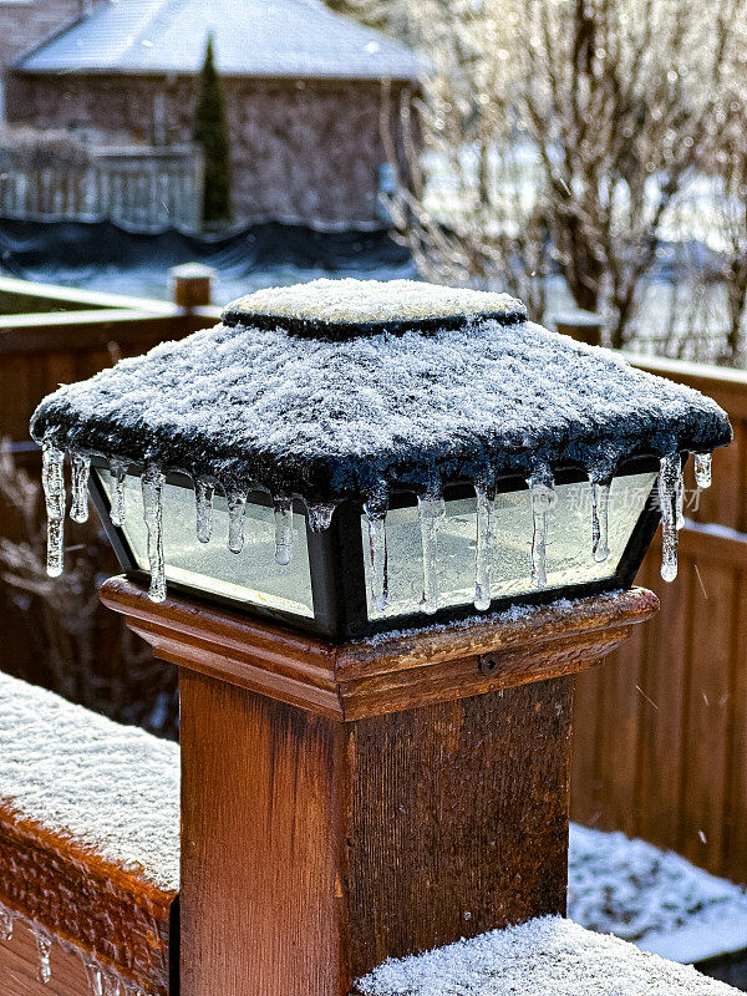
Question: Let me know the depth of the icicle @ column 155, row 529.
Answer: 66.1 centimeters.

Question: Calculate the distance from the black metal lamp frame @ column 349, row 558 to the wooden post cap @ column 381, row 655.
Answer: 3.3 centimeters.

Question: How far back from the lens is the black metal lamp frame?
Answer: 60.9 centimeters.

